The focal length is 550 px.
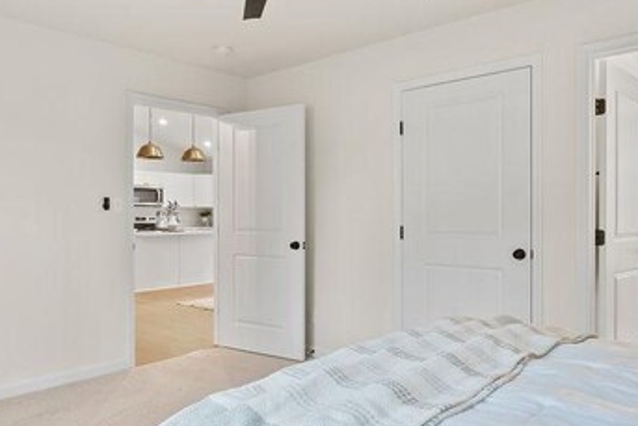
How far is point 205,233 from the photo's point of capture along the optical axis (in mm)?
8515

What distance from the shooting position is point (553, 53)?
328cm

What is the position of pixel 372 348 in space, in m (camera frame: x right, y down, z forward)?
(0.15, 0.40, 1.63)

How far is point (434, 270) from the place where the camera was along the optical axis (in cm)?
373

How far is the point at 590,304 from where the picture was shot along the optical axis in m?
3.14

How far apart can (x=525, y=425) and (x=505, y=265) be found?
241cm

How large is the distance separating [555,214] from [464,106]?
89cm

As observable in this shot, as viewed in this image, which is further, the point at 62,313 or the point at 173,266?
the point at 173,266

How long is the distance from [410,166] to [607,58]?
1.29 metres

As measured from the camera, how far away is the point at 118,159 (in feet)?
12.7

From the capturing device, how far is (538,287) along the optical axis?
3312 mm

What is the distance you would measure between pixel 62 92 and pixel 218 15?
1.20 meters

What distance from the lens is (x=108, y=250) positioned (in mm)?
3819

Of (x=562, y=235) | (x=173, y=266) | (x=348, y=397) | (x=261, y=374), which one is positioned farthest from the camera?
(x=173, y=266)

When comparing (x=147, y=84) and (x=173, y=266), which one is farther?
(x=173, y=266)

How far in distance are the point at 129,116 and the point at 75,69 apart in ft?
1.62

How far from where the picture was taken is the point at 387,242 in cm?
395

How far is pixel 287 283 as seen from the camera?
14.1 feet

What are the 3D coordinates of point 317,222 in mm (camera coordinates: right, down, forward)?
(-31, 75, 4342)

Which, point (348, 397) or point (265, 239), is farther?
point (265, 239)

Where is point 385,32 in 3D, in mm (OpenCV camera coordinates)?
(439, -1226, 3784)

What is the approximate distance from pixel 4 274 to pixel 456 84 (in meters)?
3.14

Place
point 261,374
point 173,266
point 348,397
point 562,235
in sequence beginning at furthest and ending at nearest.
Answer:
1. point 173,266
2. point 261,374
3. point 562,235
4. point 348,397
